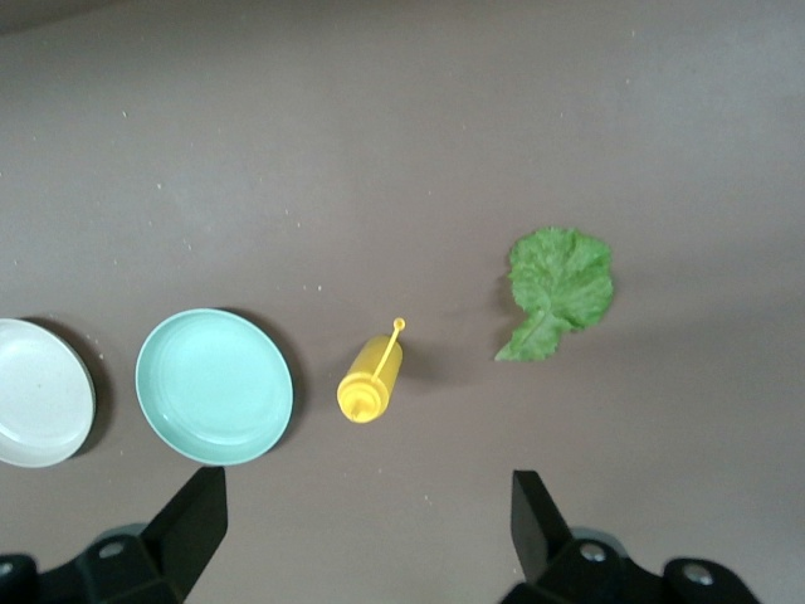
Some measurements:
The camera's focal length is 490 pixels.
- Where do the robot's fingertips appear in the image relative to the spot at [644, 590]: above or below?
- above
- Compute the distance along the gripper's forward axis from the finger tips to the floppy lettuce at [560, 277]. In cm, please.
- 38.2cm
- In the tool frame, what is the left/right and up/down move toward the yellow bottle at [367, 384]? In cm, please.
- left: 2.0cm, then down: 4.3cm
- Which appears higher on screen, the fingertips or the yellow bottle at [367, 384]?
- the yellow bottle at [367, 384]
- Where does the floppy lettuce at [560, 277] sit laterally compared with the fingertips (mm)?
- right: 186mm
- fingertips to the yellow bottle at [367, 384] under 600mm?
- yes
